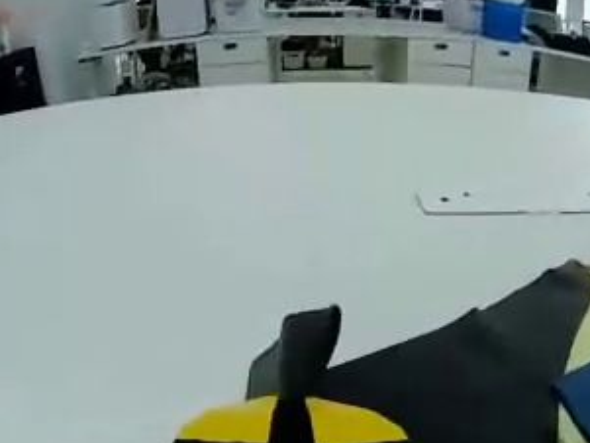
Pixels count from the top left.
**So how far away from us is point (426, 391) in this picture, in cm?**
24.0 centimeters

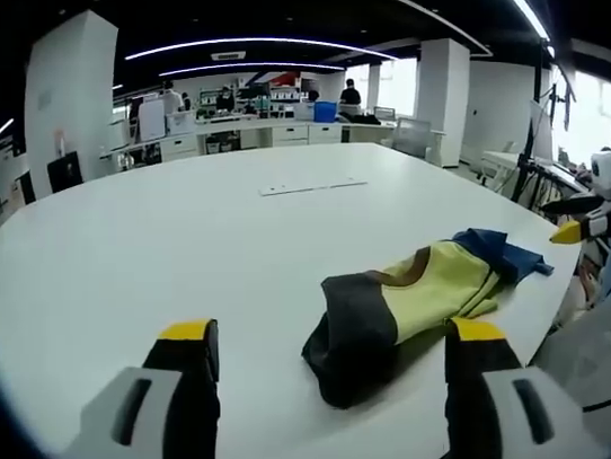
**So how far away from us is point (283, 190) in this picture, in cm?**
58.9 centimeters

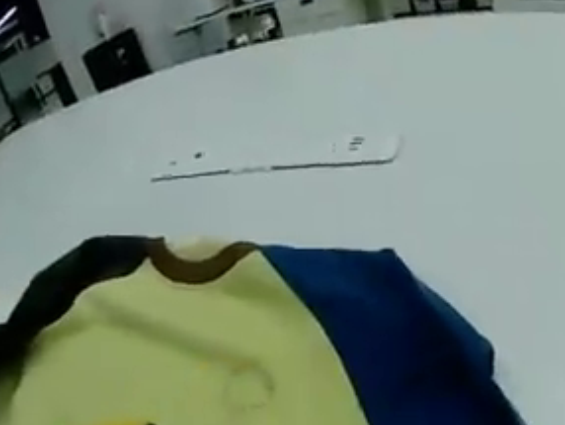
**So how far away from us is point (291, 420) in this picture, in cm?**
18.8 centimeters

